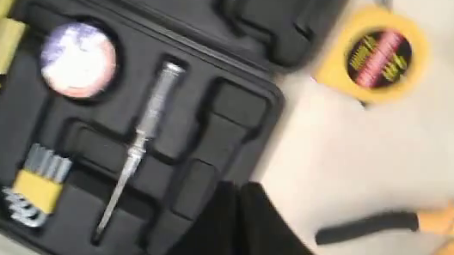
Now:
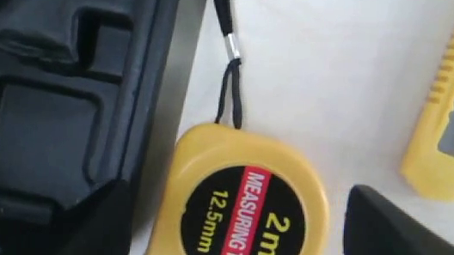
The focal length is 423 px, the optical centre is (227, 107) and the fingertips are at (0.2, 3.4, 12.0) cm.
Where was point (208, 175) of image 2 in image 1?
[367, 31]
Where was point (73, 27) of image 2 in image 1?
out of view
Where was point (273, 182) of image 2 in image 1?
[400, 39]
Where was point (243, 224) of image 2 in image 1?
[379, 56]
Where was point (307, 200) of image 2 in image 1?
[416, 51]
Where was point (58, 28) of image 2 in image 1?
out of view
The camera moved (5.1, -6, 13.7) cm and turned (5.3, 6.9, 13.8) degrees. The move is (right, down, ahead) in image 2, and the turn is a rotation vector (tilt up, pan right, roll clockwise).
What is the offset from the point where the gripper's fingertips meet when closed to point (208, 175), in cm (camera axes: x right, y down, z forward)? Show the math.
Match in image 1: (367, 31)
Lens distortion: small
Corrected for the turn = (367, 31) rotated by (-5.3, -6.9, -13.8) degrees = (295, 48)
Shift in y = 48 − 175 = -127 px
Pixels from centre = 48 − 107 = -59 px
Depth = (focal length × move down − pixels from centre × move ahead) ÷ shift = (423 × (-6) − (-59) × 13.7) ÷ (-127) = (-2538 − (-808.3)) ÷ (-127) = -1729.7 ÷ (-127) = 13.6 cm
Right of the camera = (x − centre x) × depth ÷ focal length = (208 − 227) × 13.6 ÷ 423 = -0.6 cm
Down from the camera = (y − centre y) × depth ÷ focal length = (175 − 107) × 13.6 ÷ 423 = 2.2 cm
Offset = (right, down, depth) − fingertips = (-0.6, 2.2, 13.6) − (0.2, 3.4, 12.0) = (-0.8, -1.2, 1.6) cm
Between the fingers? no
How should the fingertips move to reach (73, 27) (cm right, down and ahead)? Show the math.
Match in image 1: out of view, so can't triangulate
Depth ≈ 13.9 cm
Right of the camera = (x − centre x) × depth ÷ focal length = (73 − 227) × 13.9 ÷ 423 = -5.1 cm
Down from the camera = (y − centre y) × depth ÷ focal length = (27 − 107) × 13.9 ÷ 423 = -2.6 cm
Offset = (right, down, depth) − fingertips = (-5.1, -2.6, 13.9) − (0.2, 3.4, 12.0) = (-5.3, -6.0, 1.9) cm
Between the fingers? no
